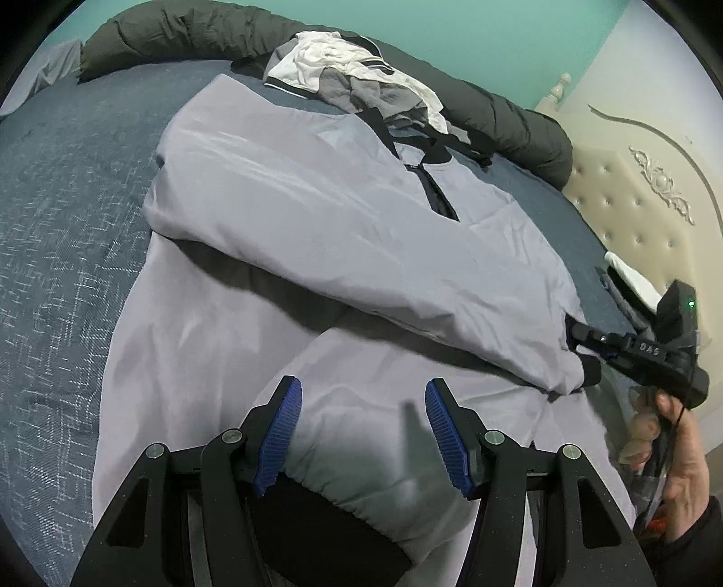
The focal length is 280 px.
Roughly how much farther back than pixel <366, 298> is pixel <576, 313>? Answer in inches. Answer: 6.1
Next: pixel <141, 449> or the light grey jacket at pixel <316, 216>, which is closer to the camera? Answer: pixel <141, 449>
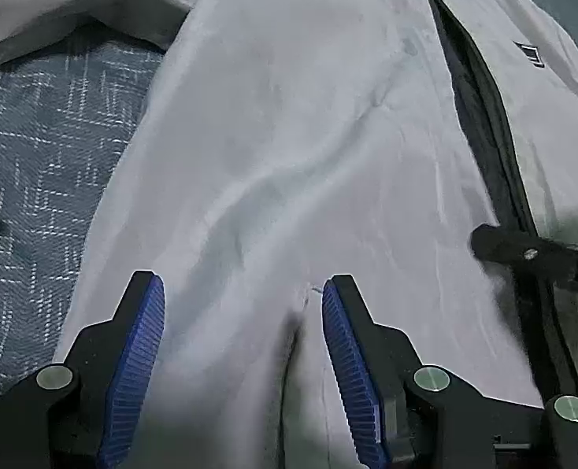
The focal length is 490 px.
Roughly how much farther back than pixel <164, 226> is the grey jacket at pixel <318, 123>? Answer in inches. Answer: 2.4
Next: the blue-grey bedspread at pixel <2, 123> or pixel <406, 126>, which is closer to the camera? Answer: blue-grey bedspread at pixel <2, 123>
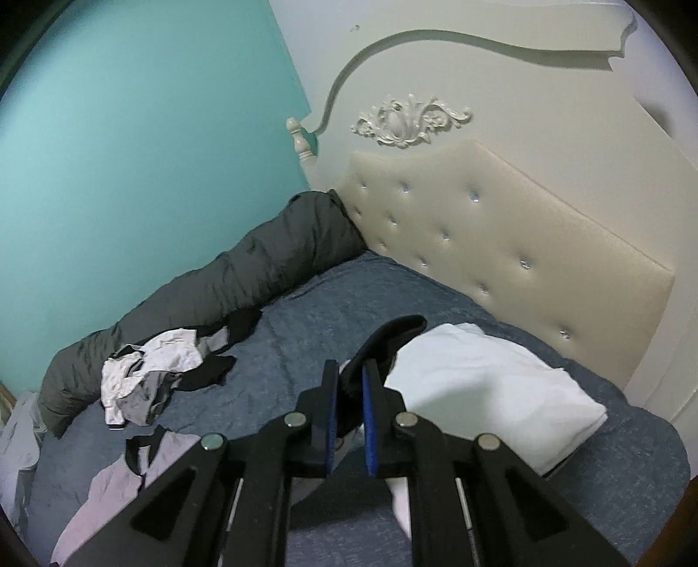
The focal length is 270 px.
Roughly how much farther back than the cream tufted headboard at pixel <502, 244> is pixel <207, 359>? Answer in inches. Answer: 13.2
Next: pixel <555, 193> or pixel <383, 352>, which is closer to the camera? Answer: pixel <383, 352>
